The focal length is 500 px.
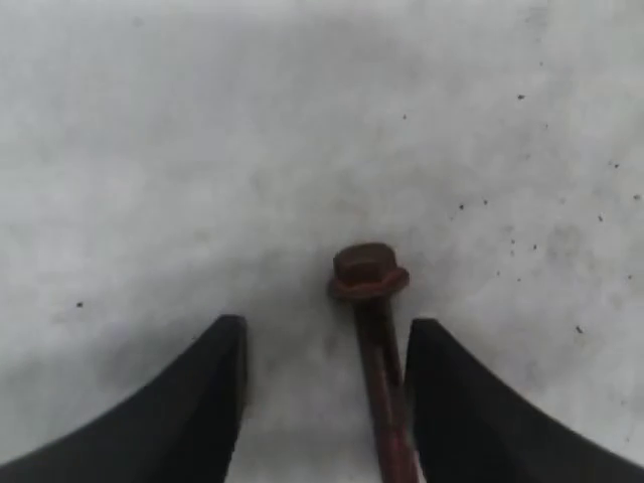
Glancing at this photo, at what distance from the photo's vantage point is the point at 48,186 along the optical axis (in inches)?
4.45

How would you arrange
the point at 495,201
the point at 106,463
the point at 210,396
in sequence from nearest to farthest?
the point at 106,463, the point at 210,396, the point at 495,201

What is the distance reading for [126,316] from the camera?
0.392 feet

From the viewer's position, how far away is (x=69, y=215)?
0.12m

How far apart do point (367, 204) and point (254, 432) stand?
0.07 metres

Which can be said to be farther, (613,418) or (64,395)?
(613,418)

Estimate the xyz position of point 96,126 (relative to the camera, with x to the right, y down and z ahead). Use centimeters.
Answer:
(-5.2, -2.1, 11.5)

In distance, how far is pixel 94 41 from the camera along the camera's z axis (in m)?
0.11

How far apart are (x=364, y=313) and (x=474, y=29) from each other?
3.29 inches

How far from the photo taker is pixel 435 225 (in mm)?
140

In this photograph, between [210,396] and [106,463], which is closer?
[106,463]

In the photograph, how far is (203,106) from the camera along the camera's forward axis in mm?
121

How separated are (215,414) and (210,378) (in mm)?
10

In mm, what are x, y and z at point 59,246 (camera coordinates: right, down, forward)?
(-60, 6, 115)

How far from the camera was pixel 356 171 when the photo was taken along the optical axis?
13.2 cm

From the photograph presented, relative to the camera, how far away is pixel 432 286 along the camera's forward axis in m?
0.14

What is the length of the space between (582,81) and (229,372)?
13.0cm

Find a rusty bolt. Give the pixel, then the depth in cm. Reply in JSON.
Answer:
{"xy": [384, 382], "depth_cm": 12.9}
